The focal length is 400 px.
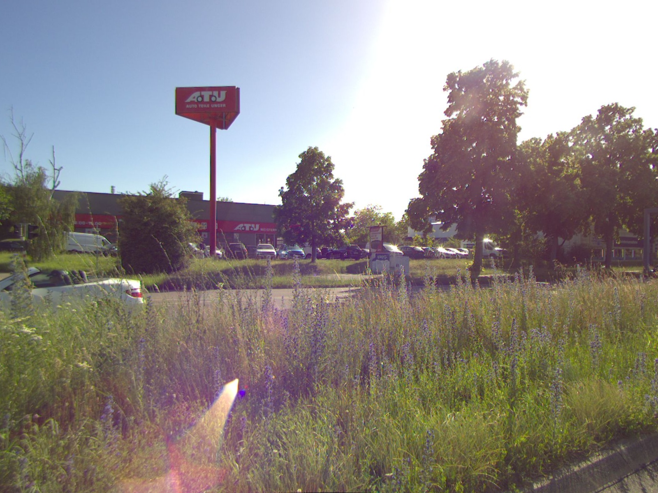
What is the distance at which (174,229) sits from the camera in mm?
27414

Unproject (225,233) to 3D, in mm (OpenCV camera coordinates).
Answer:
(-14452, -1720, 56731)

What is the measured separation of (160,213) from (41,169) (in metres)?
10.1

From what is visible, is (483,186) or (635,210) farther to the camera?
(635,210)

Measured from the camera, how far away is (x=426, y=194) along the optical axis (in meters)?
33.4

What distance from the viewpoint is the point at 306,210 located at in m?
35.5

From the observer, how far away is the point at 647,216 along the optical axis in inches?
1589

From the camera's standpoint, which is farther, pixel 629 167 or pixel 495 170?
pixel 629 167

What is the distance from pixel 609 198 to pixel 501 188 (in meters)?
15.0

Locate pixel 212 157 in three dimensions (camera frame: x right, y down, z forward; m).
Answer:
(-9.95, -7.26, 34.68)

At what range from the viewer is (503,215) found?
104ft

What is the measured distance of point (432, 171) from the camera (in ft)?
106

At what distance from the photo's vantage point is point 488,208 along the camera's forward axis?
1233 inches

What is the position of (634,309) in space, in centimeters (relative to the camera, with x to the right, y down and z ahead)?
(493, 99, 650)

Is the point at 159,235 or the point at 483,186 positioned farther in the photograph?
the point at 483,186

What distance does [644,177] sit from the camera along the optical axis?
39402mm

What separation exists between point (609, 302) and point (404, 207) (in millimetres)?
26924

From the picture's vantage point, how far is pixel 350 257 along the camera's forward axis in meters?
35.0

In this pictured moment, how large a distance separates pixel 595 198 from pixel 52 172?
4585 centimetres

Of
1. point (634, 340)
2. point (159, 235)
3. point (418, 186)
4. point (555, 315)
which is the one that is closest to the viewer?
point (634, 340)

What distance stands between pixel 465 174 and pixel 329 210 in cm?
1031

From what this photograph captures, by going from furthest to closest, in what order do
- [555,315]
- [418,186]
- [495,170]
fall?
1. [418,186]
2. [495,170]
3. [555,315]

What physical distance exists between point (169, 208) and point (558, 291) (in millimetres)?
24638
